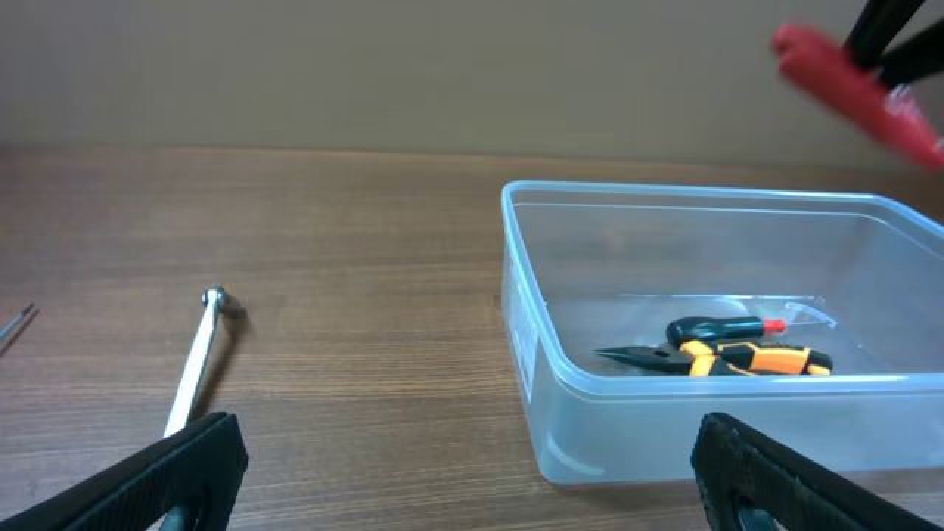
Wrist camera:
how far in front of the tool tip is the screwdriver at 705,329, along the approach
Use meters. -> about 0.218m
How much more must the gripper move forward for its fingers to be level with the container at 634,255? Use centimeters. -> about 26.7cm
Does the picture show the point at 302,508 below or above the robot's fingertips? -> below
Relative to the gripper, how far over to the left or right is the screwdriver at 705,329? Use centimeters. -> right 16.7cm
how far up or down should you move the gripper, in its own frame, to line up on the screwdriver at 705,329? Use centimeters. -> down 11.9cm
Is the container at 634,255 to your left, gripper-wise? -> no
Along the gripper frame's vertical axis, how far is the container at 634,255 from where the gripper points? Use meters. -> down 0.084m
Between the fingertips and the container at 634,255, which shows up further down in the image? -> the fingertips
